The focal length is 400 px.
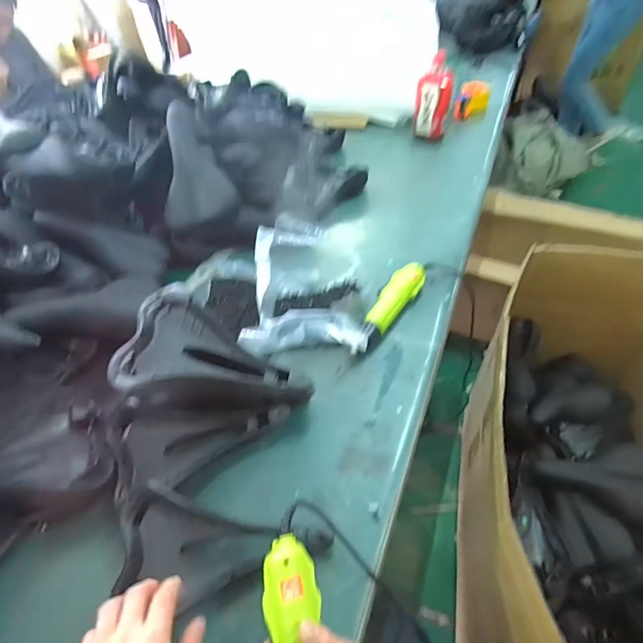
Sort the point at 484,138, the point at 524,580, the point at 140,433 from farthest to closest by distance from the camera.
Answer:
the point at 484,138 > the point at 140,433 > the point at 524,580

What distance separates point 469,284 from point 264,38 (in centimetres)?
181.5

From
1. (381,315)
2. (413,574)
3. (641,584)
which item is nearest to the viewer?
(381,315)

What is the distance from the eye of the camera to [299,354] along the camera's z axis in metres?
0.695

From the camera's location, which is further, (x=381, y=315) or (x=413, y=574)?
(x=413, y=574)

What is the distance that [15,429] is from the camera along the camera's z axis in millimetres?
531

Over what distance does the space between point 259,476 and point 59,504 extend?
0.244 m

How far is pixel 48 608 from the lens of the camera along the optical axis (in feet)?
1.557

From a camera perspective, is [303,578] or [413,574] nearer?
[303,578]

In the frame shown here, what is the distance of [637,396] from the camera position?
1097 millimetres

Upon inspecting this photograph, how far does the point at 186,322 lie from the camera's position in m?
0.556

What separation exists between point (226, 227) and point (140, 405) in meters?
0.461

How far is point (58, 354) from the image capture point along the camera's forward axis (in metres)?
0.652

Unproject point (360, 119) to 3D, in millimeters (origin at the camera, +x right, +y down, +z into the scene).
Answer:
(124, -650, 1292)

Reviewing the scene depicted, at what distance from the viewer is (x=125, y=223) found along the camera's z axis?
912mm

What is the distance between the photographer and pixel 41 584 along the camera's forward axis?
1.610ft

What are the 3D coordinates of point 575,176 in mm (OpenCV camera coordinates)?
(1479, -842, 2324)

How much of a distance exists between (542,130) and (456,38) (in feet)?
2.281

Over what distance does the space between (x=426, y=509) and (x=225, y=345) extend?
912 mm

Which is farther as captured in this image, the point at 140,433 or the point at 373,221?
the point at 373,221

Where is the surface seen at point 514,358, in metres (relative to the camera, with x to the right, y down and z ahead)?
(0.524, 0.102, 1.080)

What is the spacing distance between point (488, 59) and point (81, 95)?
1497 mm

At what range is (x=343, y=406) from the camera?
2.023ft
